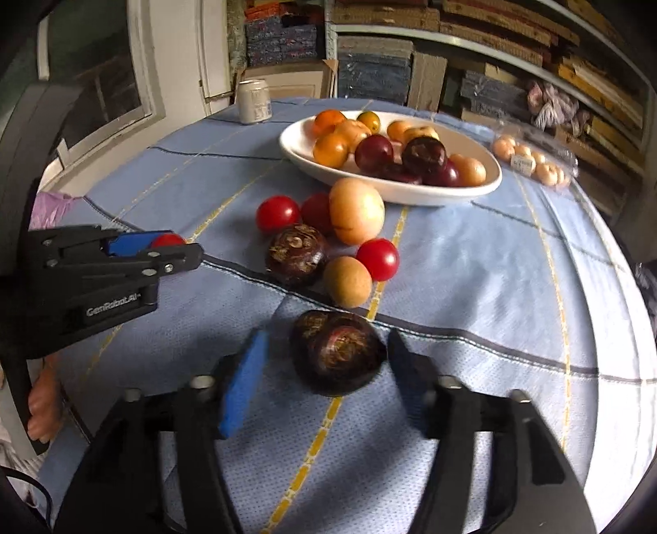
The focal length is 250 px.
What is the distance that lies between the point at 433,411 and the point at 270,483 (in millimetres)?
83

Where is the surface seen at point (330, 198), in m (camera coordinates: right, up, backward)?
(0.004, 0.047, -0.162)

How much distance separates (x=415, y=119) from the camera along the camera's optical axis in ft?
1.057

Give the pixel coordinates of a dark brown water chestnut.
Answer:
(338, 353)

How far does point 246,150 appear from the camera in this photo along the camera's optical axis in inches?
12.51

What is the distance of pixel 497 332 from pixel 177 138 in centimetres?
56.8

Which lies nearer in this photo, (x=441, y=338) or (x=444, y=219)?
(x=441, y=338)

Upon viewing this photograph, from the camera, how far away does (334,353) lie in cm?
10.4

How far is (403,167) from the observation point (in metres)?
0.198

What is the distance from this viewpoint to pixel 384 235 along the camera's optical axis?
0.191 meters

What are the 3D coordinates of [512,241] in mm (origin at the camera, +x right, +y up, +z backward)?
(177, 27, -189)

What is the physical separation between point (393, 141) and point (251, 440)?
365mm

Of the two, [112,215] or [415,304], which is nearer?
[415,304]

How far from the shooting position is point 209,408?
6.1cm

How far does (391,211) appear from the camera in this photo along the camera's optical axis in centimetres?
21.3

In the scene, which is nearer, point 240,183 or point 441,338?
point 441,338

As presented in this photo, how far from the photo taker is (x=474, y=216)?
21.2 cm

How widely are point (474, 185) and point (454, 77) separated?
1.287 meters
